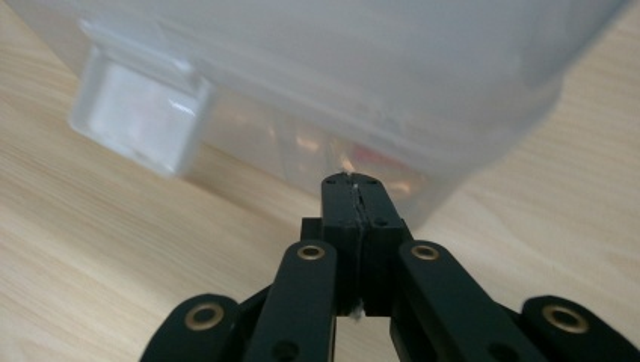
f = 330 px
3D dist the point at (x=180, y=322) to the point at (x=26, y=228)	217 mm
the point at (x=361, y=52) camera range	267 mm
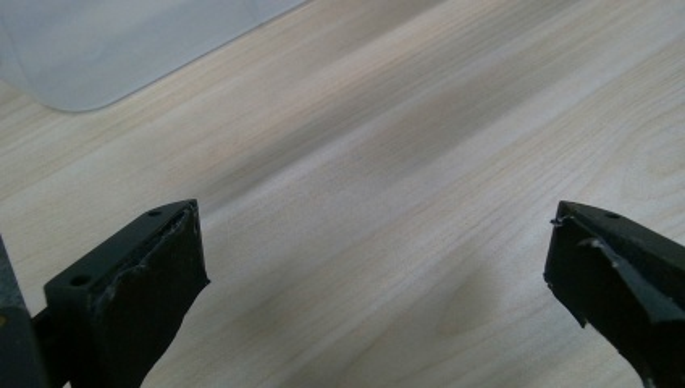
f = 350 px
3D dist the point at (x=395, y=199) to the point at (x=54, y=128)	135 mm
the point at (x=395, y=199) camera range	126 mm
